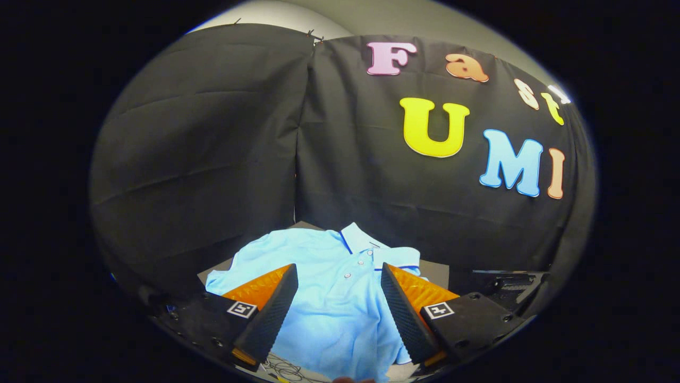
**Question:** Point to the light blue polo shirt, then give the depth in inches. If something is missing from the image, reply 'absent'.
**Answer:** <329, 298>, 7.0 in

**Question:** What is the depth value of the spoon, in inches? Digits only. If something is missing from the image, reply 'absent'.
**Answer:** absent

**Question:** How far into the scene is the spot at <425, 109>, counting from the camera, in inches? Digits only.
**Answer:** 24.5

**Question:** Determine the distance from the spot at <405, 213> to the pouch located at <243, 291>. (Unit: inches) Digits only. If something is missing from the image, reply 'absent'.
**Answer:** absent

